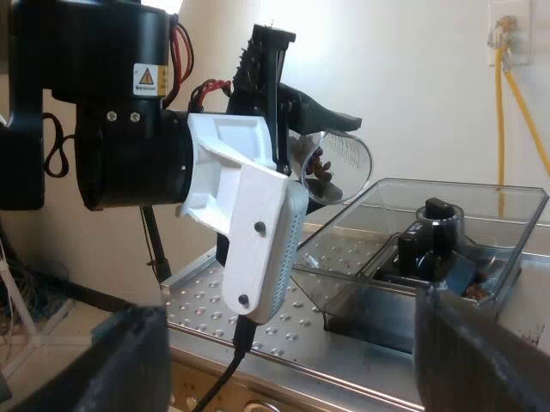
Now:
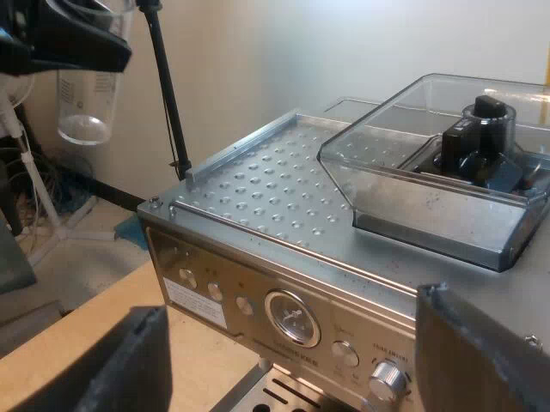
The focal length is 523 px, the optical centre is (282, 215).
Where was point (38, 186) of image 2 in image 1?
[13, 293]
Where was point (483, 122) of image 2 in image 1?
[434, 223]
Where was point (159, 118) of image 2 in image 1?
[135, 217]
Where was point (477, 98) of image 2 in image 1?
[427, 201]
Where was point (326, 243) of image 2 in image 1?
[299, 348]
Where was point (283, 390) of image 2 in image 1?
out of view
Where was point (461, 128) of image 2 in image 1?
[413, 232]
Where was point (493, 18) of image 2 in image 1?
[443, 111]
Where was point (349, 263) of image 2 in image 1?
[322, 370]
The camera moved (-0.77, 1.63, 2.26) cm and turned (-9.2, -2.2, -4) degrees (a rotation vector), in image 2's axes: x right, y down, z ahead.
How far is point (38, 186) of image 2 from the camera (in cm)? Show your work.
Same point in image 1: (13, 293)
Lens distortion: small
Corrected for the turn = (13, 293) rotated by (9.2, 2.2, 4) degrees = (38, 190)
Shift in y = 190 − 186 = 4 px, too small to triangulate
Depth by eye ≈ 237.8 cm
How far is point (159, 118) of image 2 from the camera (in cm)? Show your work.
Same point in image 1: (135, 217)
Lens distortion: small
Corrected for the turn = (135, 217) rotated by (9.2, 2.2, 4) degrees = (158, 123)
Shift in y = 123 − 118 = 5 px, too small to triangulate
Depth by eye ≈ 210.4 cm
